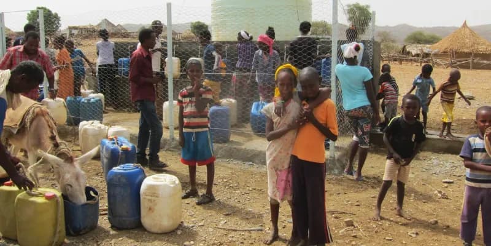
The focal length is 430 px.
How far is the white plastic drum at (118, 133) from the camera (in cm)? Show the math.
Edge pixels: (107, 131), (130, 133)
True size ≈ 31.9 cm
Size in pixels = √((130 - 107)² + (133 - 131)²) = 23 px
Distance from the camera = focal length × true size / size in pixels = 430 × 31.9 / 23 = 596.4 cm
